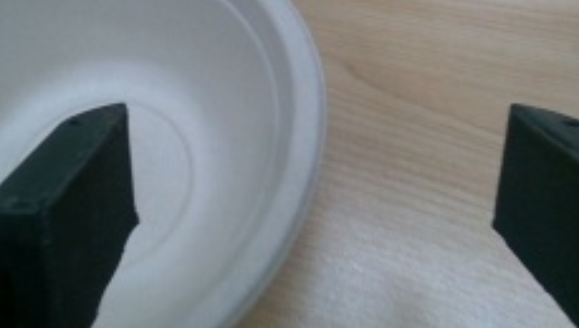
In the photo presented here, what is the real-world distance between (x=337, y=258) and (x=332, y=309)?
0.01 metres

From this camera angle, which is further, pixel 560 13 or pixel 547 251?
pixel 560 13

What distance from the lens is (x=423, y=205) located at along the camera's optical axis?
0.16 metres

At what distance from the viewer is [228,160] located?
0.556 feet

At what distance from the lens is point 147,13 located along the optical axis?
16.9cm

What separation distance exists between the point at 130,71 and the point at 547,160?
0.14 m

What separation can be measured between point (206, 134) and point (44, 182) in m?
0.10

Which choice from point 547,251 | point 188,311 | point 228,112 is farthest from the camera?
point 228,112

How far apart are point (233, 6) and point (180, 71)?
3.7cm

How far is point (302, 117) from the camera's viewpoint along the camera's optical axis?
13.1cm

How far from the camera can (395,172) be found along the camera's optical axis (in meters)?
0.17

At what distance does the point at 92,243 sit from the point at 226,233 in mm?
79

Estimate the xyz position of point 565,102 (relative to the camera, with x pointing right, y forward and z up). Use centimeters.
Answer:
(8.6, 17.5, 2.0)

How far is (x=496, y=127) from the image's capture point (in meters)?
0.17

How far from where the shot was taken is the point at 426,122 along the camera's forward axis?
0.569ft

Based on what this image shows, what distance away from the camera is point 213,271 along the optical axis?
0.15 metres

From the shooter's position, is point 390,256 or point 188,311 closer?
point 188,311

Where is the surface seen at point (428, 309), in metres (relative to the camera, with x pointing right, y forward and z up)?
(0.036, 0.151, -0.038)

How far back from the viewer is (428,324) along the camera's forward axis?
0.15 metres

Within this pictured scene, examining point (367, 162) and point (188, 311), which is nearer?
point (188, 311)

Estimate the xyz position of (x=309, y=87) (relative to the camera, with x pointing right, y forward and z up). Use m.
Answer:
(0.005, 0.134, 0.019)

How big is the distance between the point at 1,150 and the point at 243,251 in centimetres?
10.2

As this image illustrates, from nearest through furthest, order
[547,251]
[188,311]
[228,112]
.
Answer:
[547,251], [188,311], [228,112]
